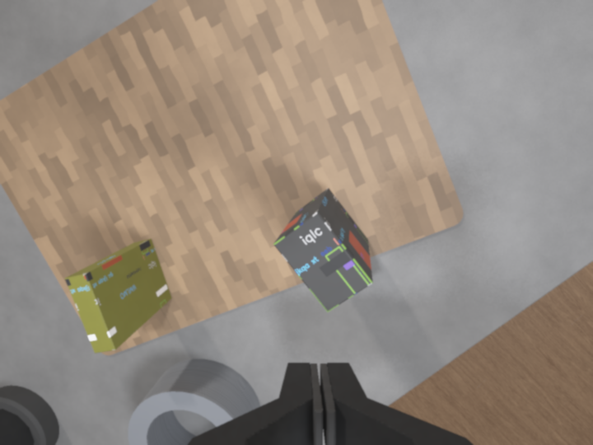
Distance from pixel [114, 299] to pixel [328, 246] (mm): 170
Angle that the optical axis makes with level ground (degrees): 74
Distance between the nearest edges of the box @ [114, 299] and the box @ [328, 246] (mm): 136
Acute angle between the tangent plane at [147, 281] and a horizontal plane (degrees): 90
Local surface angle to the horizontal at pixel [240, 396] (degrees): 90
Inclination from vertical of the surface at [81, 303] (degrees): 90
